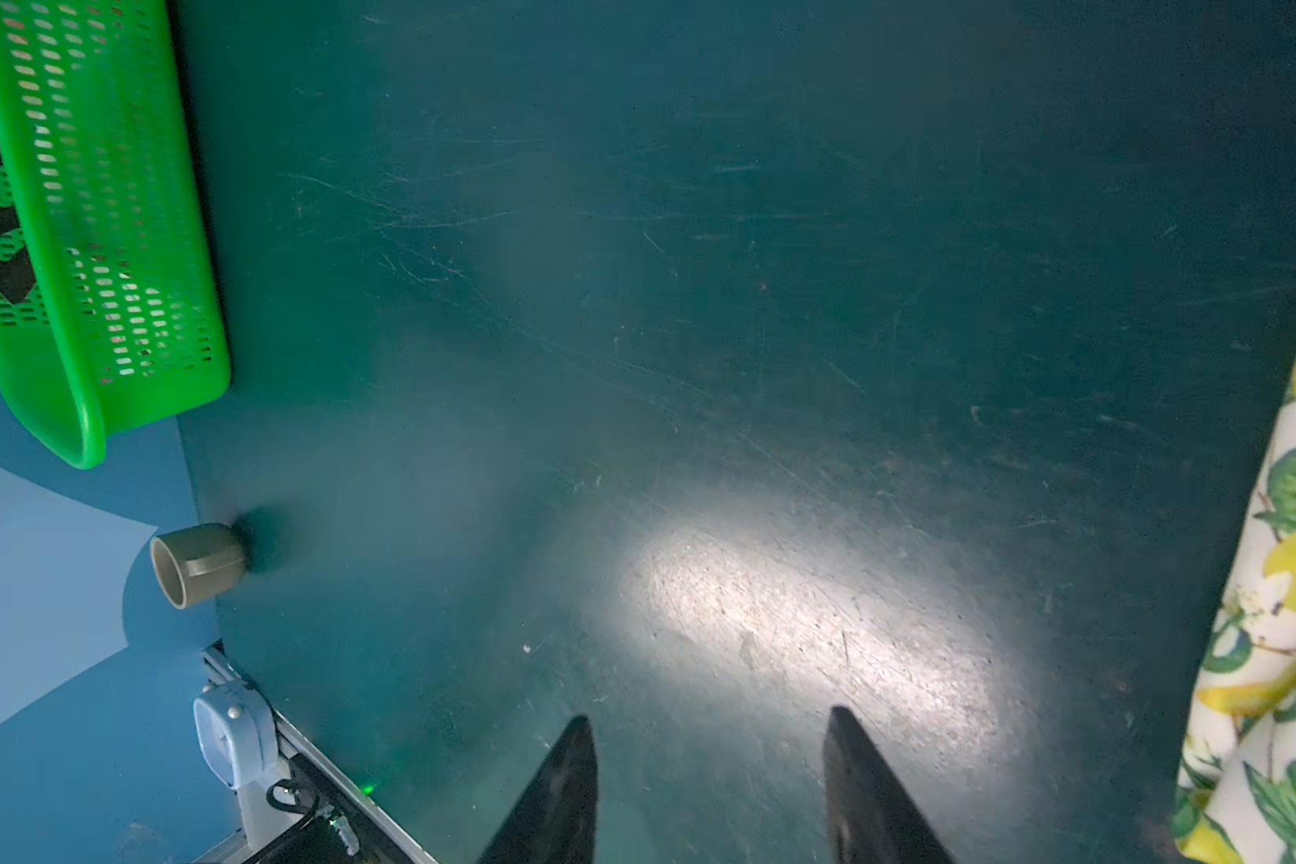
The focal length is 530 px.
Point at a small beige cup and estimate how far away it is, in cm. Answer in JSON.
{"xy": [199, 563], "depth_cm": 47.5}
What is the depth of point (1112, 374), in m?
0.16
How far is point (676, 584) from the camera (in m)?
0.26
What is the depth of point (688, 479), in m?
0.24
